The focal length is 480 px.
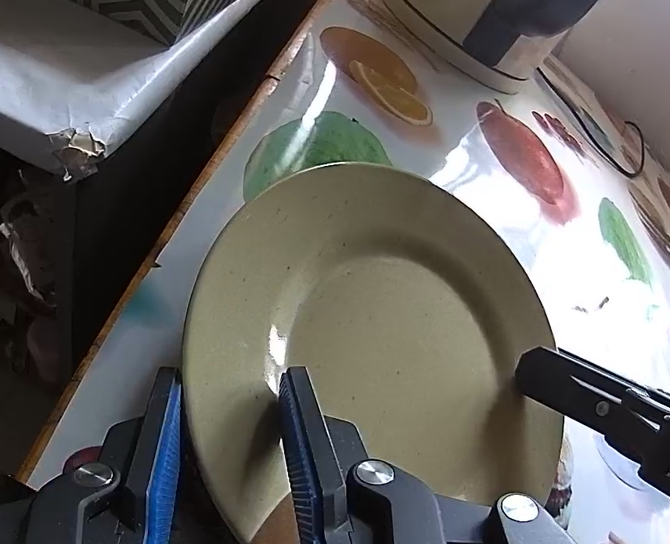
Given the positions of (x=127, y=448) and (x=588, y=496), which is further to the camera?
(x=588, y=496)

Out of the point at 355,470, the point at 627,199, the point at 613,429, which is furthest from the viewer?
the point at 627,199

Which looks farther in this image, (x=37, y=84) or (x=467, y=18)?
(x=467, y=18)

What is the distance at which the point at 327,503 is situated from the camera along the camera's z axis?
0.244 ft

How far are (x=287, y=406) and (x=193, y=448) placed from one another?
2.5 centimetres

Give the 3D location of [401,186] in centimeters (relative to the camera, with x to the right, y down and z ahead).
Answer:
(2.5, -3.0, 17.1)

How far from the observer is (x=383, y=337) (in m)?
0.154

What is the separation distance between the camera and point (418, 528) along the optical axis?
0.222 feet

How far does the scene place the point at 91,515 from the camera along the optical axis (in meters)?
0.065

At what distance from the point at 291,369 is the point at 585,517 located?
0.582 ft

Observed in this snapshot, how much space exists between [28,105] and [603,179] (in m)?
0.422

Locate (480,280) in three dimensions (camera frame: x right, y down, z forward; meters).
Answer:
(0.056, 0.003, 0.179)

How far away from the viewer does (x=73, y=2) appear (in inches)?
7.34

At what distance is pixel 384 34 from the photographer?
295mm

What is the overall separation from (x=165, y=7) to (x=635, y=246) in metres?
0.381

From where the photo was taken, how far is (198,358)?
11.3 cm

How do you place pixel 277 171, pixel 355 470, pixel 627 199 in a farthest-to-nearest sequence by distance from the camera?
pixel 627 199, pixel 277 171, pixel 355 470

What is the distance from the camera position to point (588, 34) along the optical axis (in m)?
0.500

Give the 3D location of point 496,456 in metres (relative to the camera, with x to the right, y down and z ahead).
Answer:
(0.059, 0.064, 0.155)

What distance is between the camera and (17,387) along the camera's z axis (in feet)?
1.922

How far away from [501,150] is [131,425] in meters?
0.270

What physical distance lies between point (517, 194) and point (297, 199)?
0.177 meters

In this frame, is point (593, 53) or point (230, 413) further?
point (593, 53)
